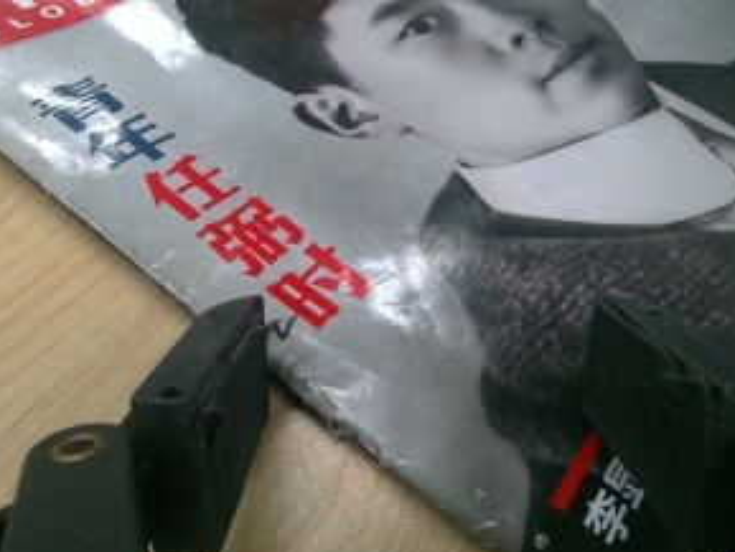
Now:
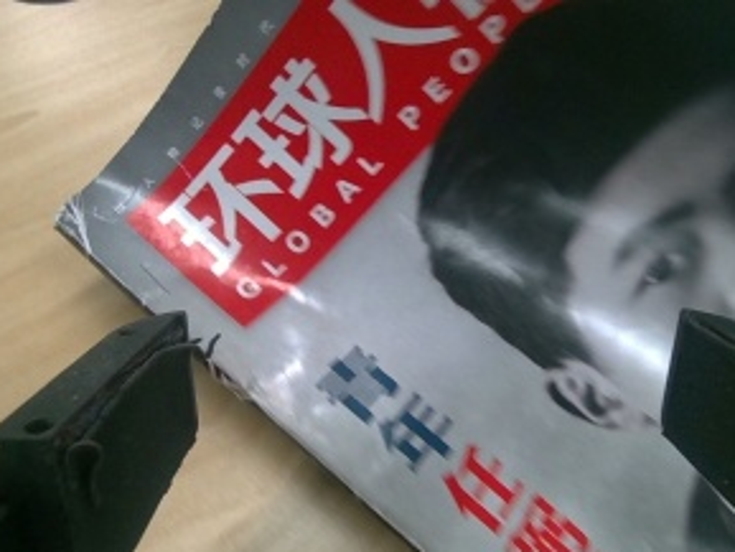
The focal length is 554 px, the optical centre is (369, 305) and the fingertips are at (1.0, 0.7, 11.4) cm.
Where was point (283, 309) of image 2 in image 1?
[17, 49]
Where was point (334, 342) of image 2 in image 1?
[65, 73]
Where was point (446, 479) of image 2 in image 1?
[148, 176]
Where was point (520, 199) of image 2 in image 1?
out of view
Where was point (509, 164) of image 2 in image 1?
out of view
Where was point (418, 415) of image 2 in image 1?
[136, 129]
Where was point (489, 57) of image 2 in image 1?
out of view
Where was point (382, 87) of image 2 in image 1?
out of view
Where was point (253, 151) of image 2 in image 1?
out of view
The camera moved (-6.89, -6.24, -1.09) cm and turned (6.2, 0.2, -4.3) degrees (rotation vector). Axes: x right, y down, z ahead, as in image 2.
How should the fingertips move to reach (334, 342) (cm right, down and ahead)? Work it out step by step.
Match in image 1: (65, 73)
Lens distortion: small
Corrected for the turn = (65, 73) rotated by (-6.2, -0.2, 4.3) degrees = (90, 119)
Shift in x = 90 - 334 = -244 px
Pixels from centre = 90 - 369 = -279 px
Depth = (focal length · move right - pixels from centre · move ahead) / shift = (554 · (-6.89) - (-279) · (-1.09)) / (-244) = (-3817.06 - 304.11) / (-244) = -4121.17 / (-244) = 16.9 cm
Right of the camera = (x - centre x) · depth / focal length = (334 - 369) · 16.9 / 554 = -1.1 cm
Down from the camera = (y - centre y) · depth / focal length = (342 - 305) · 16.9 / 554 = 1.1 cm
From the fingertips = (right, down, depth) - fingertips = (-1.1, 1.1, 16.9) - (1.0, 0.7, 11.4) = (-2.1, 0.4, 5.5) cm
Between the fingers? no
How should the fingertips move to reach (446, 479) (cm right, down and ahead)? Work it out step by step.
Match in image 1: (148, 176)
Lens distortion: small
Corrected for the turn = (148, 176) rotated by (-6.2, -0.2, 4.3) degrees = (158, 222)
Shift in x = 158 - 446 = -288 px
Pixels from centre = 158 - 369 = -211 px
Depth = (focal length · move right - pixels from centre · move ahead) / shift = (554 · (-6.89) - (-211) · (-1.09)) / (-288) = (-3817.06 - 229.99) / (-288) = -4047.05 / (-288) = 14.1 cm
Right of the camera = (x - centre x) · depth / focal length = (446 - 369) · 14.1 / 554 = 2.0 cm
Down from the camera = (y - centre y) · depth / focal length = (479 - 305) · 14.1 / 554 = 4.4 cm
From the fingertips = (right, down, depth) - fingertips = (2.0, 4.4, 14.1) - (1.0, 0.7, 11.4) = (1.0, 3.7, 2.7) cm
Between the fingers? no
